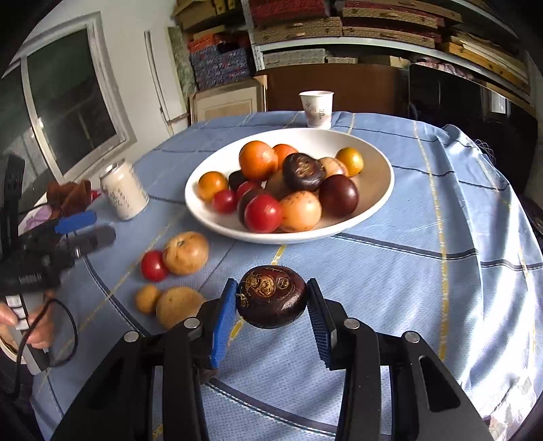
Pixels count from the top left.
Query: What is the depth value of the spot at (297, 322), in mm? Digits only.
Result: 144
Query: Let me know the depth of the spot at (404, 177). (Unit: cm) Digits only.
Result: 24.8
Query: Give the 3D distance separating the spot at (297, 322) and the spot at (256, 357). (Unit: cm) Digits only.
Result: 4.0
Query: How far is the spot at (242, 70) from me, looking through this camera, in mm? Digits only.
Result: 1148
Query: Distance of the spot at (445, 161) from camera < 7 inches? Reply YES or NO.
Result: NO
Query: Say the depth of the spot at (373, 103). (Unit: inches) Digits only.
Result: 36.1
